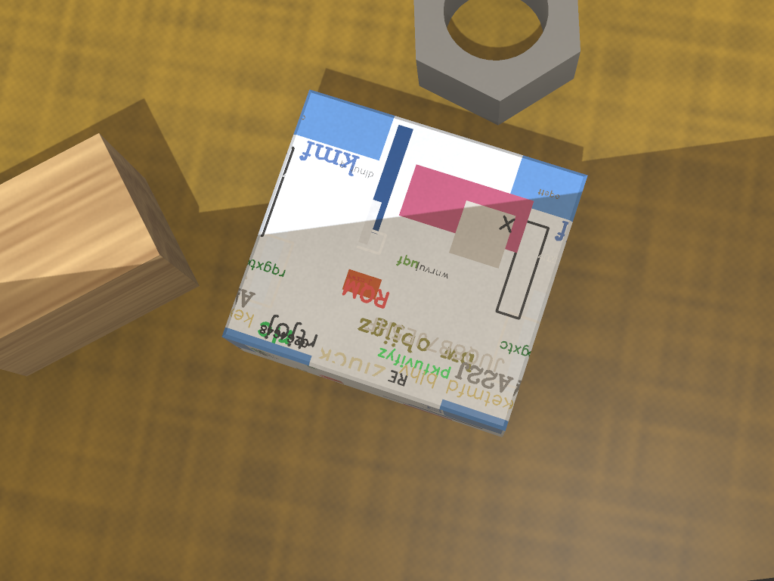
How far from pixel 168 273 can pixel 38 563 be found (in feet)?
0.260

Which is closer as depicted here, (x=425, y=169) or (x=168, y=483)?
(x=425, y=169)

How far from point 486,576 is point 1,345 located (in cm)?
12.3

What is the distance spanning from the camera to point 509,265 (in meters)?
0.289

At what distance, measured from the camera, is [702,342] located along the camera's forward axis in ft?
1.032

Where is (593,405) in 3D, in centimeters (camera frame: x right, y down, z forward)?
(4.9, 2.8, 31.4)

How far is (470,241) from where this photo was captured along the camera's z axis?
0.954 ft

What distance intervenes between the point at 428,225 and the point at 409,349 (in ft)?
0.091

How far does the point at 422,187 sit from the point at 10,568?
135mm

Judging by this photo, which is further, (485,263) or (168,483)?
(168,483)

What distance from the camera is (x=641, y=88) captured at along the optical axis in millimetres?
325

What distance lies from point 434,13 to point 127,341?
0.109 metres

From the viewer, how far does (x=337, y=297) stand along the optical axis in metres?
0.291

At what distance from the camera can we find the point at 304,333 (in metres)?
0.290

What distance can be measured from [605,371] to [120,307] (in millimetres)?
116

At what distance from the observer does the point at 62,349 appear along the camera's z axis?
31.7 centimetres

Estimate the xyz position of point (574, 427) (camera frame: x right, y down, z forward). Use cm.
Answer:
(4.5, 3.3, 31.3)

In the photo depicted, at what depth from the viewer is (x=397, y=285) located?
290 mm

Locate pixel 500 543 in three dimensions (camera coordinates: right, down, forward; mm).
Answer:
(27, 60, 310)

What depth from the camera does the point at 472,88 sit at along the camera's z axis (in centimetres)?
30.8

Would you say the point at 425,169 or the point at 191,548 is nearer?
the point at 425,169
